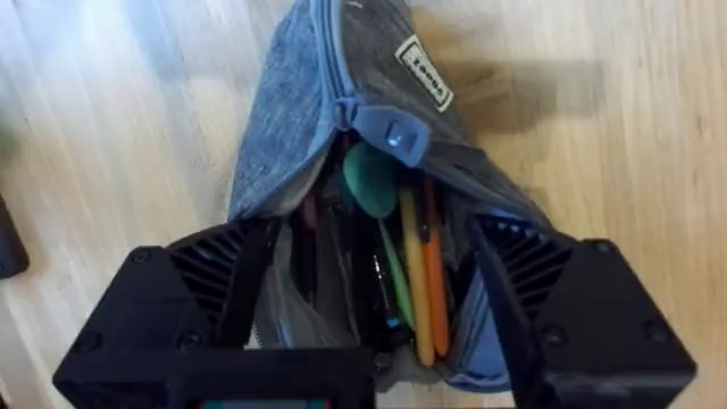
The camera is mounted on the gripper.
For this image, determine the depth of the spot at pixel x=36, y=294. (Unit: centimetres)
Around 29.5 cm.
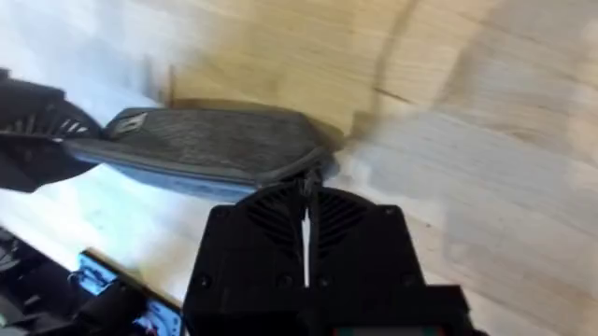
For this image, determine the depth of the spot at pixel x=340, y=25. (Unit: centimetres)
Around 26.8 cm.
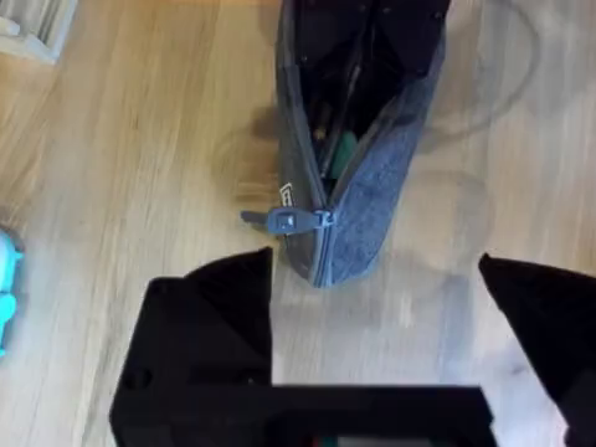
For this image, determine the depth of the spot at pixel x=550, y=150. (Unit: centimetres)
Around 38.1 cm.
